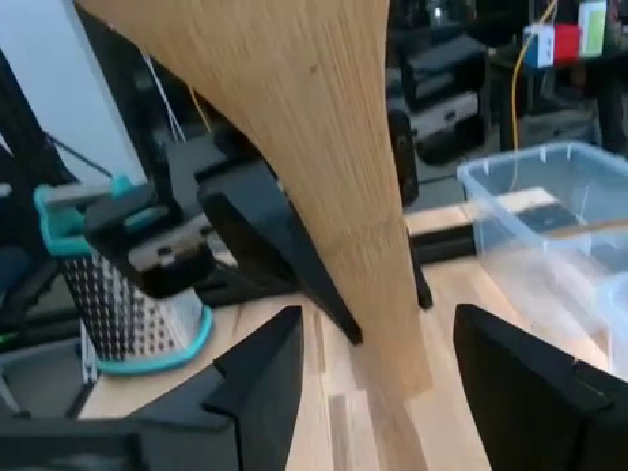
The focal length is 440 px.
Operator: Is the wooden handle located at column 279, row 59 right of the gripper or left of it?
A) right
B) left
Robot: B
